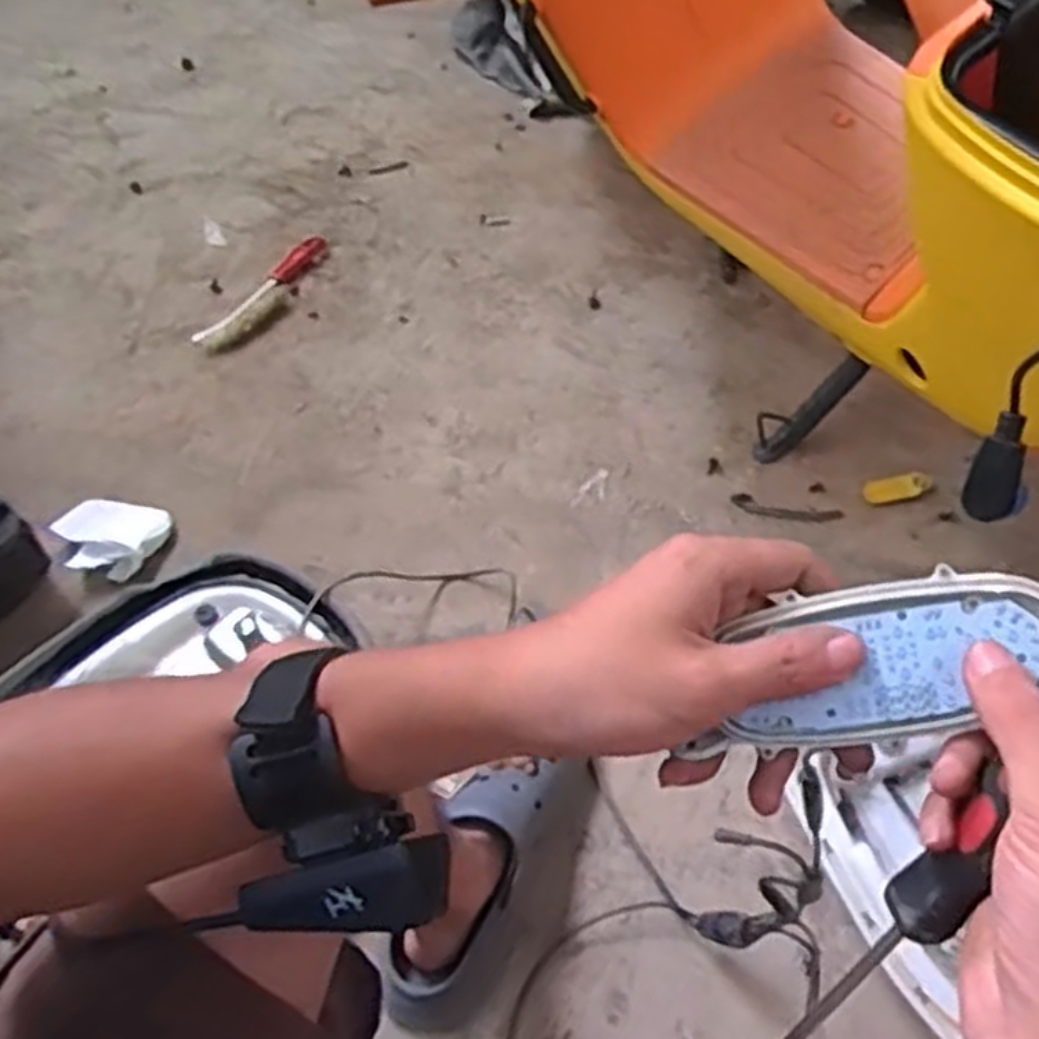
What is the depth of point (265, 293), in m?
1.22
